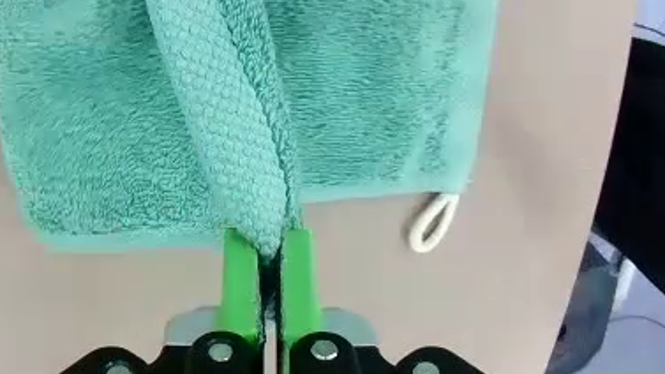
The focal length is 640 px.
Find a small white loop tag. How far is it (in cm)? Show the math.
Position in the image: (431, 221)
Edge pixels: (417, 251), (446, 194)
Size in the image = sqrt((446 - 417)^2 + (251 - 194)^2) = 64 px
Physical size: about 2.9 cm
Distance from the camera = focal length * physical size / size in the image = 640 * 2.9 / 64 = 29.0 cm
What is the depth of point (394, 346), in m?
0.304
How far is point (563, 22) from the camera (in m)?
0.271
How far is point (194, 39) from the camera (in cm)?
13.7
